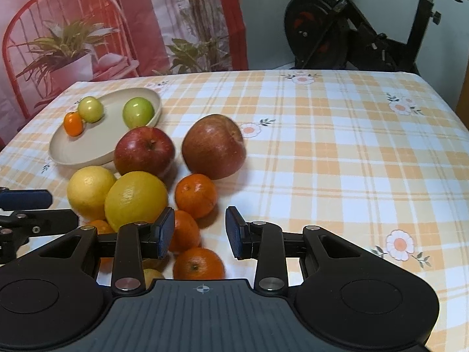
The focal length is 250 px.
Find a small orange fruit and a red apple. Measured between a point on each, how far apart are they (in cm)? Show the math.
Small orange fruit: at (195, 192), depth ≈ 20.5 cm
Red apple: at (144, 148), depth ≈ 23.5 cm
Difference in the image plane ≈ 6.3 cm
Depth difference = 23.5 - 20.5 = 3.0 cm
Straight-line distance = √(difference in the image plane² + depth difference²) = √(6.3² + 3.0²) = 7.0 cm
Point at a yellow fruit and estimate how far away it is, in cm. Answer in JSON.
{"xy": [137, 197], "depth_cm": 19.1}
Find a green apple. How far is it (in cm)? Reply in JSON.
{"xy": [139, 111], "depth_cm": 32.4}
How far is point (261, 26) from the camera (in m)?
1.304
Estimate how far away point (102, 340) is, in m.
0.036
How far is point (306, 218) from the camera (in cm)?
19.4
